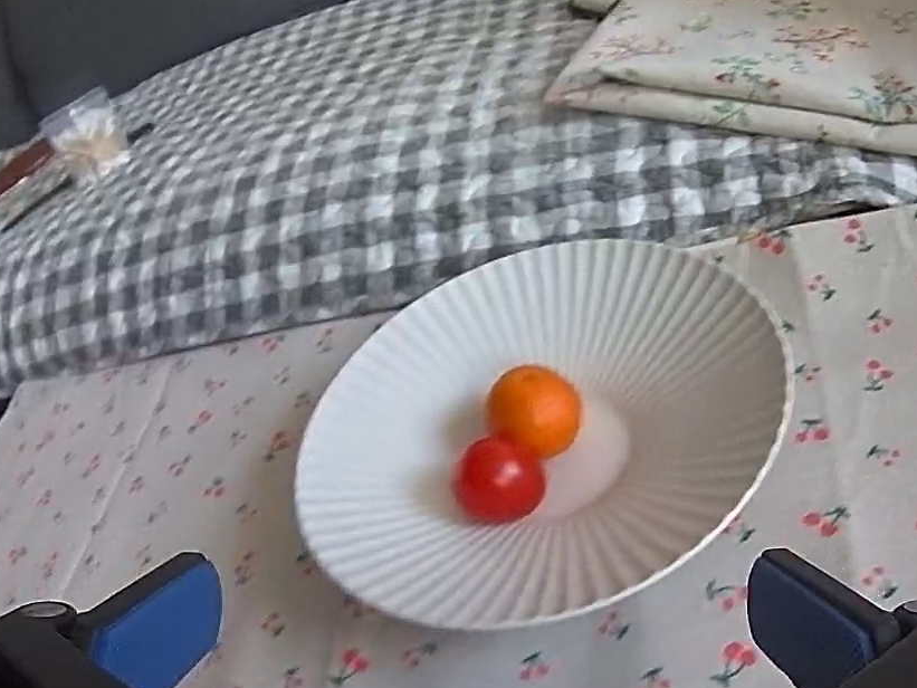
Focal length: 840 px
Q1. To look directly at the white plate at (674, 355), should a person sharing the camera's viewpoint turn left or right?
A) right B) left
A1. A

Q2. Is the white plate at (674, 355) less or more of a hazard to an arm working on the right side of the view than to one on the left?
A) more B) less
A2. A

